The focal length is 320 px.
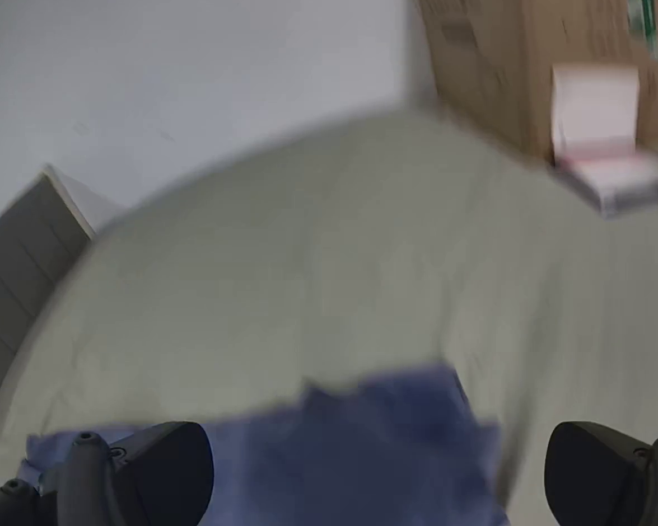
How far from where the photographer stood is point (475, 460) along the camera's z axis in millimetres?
194

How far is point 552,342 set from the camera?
24.3 cm

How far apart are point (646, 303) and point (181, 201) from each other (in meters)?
1.083

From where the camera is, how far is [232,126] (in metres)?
1.008

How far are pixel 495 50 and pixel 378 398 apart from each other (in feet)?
1.973

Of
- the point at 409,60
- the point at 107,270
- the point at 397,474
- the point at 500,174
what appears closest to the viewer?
the point at 397,474

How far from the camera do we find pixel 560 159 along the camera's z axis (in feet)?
1.455

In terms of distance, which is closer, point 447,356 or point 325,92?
point 447,356

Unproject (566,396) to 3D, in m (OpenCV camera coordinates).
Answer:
(0.199, 0.114, 0.202)

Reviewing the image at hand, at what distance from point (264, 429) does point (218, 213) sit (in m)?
0.552

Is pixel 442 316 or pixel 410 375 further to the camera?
pixel 442 316

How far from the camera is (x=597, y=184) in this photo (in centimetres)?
36.9

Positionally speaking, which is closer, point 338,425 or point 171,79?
point 338,425

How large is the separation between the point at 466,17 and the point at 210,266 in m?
0.716

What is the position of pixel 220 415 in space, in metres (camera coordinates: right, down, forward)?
(-0.123, 0.162, 0.309)

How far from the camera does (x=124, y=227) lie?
101.2 cm

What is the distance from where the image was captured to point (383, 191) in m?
0.540

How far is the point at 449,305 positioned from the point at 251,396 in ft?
0.769

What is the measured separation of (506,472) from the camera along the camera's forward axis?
18.1 centimetres

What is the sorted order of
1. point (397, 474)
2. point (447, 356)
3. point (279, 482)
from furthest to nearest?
point (447, 356) → point (279, 482) → point (397, 474)

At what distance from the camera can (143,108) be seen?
0.933m

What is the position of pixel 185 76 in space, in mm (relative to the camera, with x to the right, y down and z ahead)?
(-492, -614, 883)

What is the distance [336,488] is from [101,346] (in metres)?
0.517
